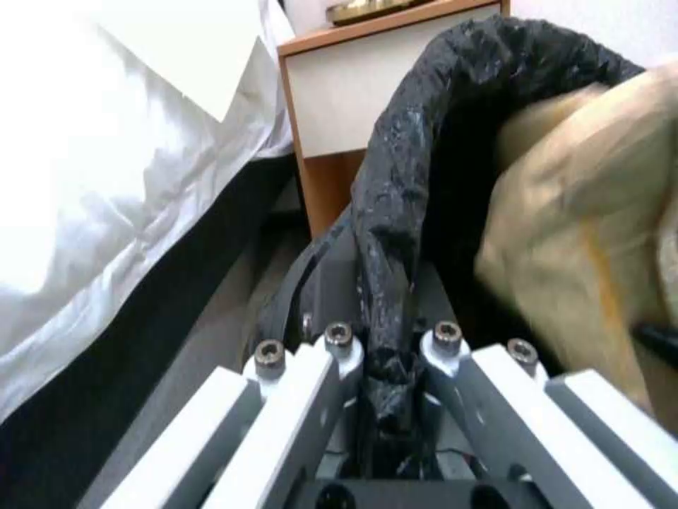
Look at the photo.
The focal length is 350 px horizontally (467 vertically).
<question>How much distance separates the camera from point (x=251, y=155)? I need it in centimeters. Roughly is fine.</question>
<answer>54 cm.</answer>
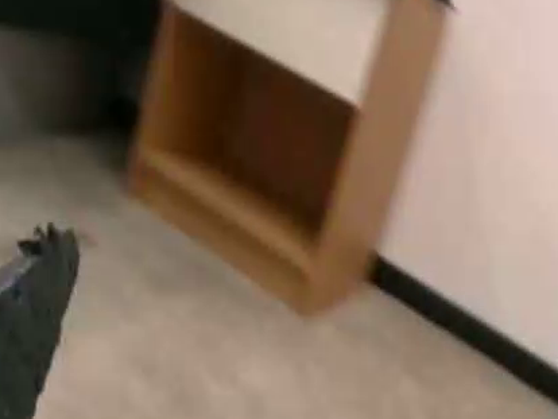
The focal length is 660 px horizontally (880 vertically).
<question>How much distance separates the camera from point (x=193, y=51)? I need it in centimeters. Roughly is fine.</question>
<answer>128 cm.</answer>
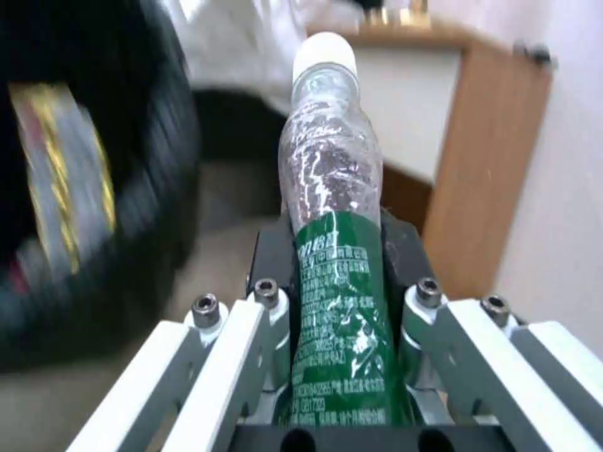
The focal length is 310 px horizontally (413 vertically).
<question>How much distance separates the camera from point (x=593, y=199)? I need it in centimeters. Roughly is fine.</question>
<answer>58 cm.</answer>
